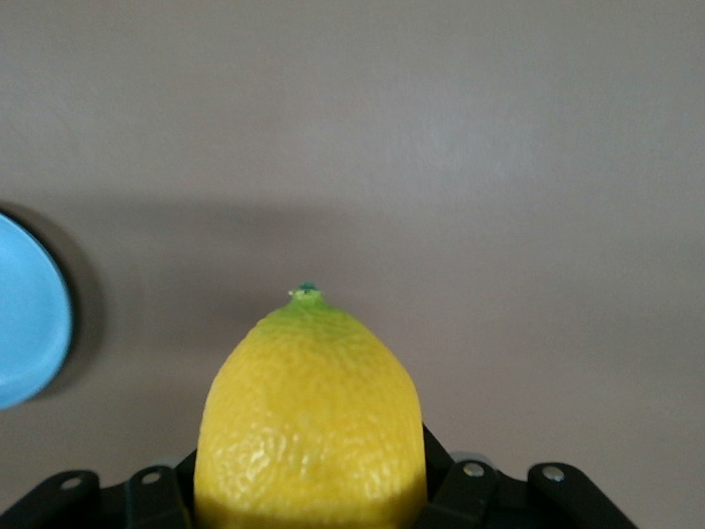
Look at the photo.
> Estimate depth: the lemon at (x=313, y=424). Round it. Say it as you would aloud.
nine centimetres
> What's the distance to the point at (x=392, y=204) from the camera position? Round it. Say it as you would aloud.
thirty-eight centimetres
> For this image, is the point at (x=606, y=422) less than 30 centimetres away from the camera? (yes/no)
no
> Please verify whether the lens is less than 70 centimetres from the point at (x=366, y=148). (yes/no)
yes
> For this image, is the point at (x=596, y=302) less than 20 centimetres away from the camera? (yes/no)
no
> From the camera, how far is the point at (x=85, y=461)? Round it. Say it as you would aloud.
forty-three centimetres
